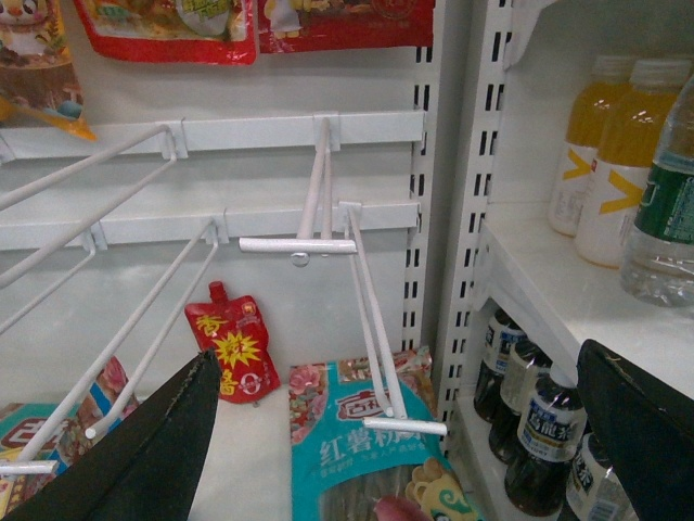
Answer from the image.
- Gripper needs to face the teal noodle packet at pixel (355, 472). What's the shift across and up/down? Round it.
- Shift 1cm to the left and 34cm down.
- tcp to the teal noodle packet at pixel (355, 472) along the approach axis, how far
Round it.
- Close to 21cm.
